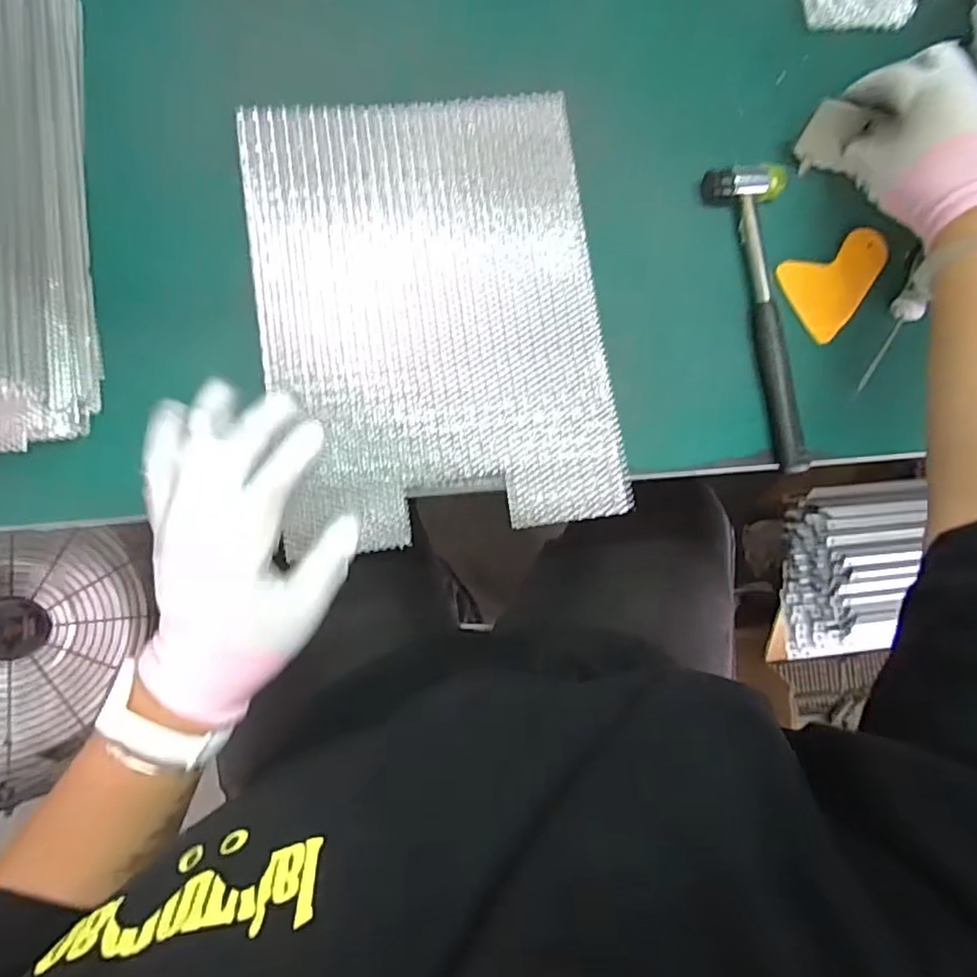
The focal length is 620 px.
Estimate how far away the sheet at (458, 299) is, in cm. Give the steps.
Endpoints: (348, 106), (403, 547)
True size ≈ 33.2 cm
Size in the image = √((403 - 348)² + (547 - 106)²) = 444 px
Depth = focal length × true size / size in the image = 620 × 33.2 / 444 = 46.4 cm
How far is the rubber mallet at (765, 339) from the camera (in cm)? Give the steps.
Endpoints: (759, 166), (783, 473)
True size ≈ 23.9 cm
Size in the image = √((783 - 759)² + (473 - 166)²) = 308 px
Depth = focal length × true size / size in the image = 620 × 23.9 / 308 = 48.1 cm
